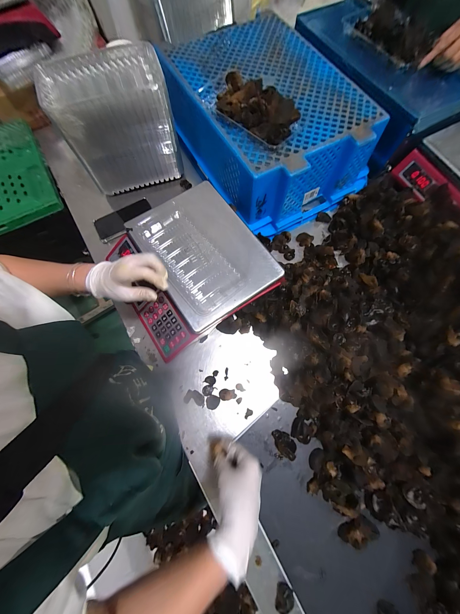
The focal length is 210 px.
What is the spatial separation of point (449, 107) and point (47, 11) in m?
1.321

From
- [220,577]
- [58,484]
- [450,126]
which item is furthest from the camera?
[450,126]

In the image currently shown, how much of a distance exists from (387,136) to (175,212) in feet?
1.948

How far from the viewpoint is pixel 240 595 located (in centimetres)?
70.4

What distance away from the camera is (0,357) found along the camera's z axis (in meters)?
0.204

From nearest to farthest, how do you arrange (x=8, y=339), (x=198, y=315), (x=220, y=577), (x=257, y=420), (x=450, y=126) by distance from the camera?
(x=8, y=339)
(x=220, y=577)
(x=198, y=315)
(x=257, y=420)
(x=450, y=126)

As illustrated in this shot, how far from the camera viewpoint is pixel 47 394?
0.223m

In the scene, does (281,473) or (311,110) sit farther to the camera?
(311,110)

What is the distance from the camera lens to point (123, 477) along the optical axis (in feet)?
0.761

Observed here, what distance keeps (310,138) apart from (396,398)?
0.568 m

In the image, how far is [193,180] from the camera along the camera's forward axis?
65.3cm

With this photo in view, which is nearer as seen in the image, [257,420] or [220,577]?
[220,577]

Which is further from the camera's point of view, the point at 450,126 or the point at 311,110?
the point at 450,126

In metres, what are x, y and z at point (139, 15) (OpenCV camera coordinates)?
(-0.246, -0.789, 0.580)

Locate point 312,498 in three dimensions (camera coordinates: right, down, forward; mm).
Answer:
(157, 363, 406)

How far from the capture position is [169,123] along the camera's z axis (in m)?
0.501

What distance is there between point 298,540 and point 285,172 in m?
0.703

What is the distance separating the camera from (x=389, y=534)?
0.393 m

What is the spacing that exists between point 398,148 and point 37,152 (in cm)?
108.1

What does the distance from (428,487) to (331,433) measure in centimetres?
17.9

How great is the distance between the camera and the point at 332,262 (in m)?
0.546

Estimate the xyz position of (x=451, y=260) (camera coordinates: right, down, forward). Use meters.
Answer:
(0.462, -0.097, 0.447)

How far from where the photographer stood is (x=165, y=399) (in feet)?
1.515
